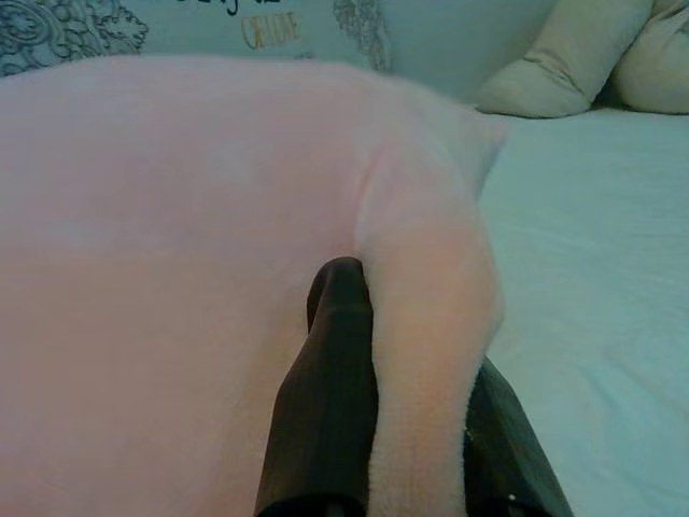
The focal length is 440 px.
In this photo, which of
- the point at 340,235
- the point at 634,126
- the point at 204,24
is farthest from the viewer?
the point at 634,126

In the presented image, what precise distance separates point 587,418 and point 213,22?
0.53m

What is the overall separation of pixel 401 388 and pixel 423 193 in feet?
0.16

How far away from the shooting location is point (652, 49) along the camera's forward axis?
0.84 m

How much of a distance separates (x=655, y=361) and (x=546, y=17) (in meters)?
0.91

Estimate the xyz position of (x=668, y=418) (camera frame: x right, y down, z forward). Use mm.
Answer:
(197, 100, 264)

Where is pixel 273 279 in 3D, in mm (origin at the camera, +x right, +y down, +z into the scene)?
(-18, 6, 108)

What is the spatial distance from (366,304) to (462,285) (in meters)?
0.02

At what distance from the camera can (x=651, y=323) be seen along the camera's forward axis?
0.34 m

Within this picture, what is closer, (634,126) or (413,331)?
(413,331)

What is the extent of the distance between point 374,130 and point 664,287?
383 mm

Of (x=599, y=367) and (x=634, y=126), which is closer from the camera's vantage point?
(x=599, y=367)

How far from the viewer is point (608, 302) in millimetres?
369

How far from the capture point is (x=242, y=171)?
124mm

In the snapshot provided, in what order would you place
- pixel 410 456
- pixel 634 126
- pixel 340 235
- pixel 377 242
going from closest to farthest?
pixel 410 456 → pixel 377 242 → pixel 340 235 → pixel 634 126

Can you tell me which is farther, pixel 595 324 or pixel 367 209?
pixel 595 324

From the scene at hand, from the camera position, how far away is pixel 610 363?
1.006ft

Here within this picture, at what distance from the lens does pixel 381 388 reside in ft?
0.20

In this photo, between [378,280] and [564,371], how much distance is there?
11.03 inches

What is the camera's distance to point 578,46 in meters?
0.87

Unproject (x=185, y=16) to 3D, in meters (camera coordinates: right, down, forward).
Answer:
(-0.168, -0.250, 0.457)

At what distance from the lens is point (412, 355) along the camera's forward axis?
0.06 meters

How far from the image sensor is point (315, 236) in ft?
0.37
